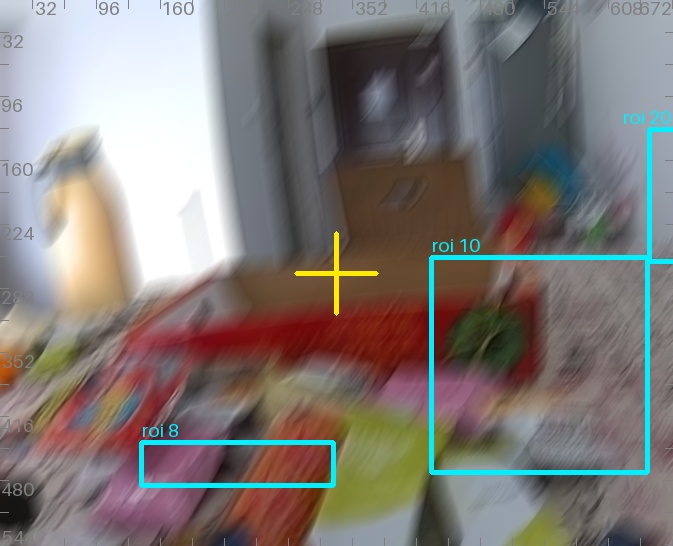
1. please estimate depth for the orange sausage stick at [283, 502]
Close to 0.23 metres.
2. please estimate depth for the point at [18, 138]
Its depth is about 3.24 metres.
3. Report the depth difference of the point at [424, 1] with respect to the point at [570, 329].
4.03 metres behind.
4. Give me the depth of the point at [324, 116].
I'd estimate 4.93 metres.
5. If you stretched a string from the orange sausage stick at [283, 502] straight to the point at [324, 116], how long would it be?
Around 4.96 metres, point to point.
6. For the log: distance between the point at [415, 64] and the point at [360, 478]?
My estimate is 4.97 metres.
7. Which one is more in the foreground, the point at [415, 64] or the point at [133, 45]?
The point at [133, 45] is closer to the camera.
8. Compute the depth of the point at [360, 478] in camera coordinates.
Maybe 0.23 metres.
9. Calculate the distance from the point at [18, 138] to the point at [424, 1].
~3.49 metres
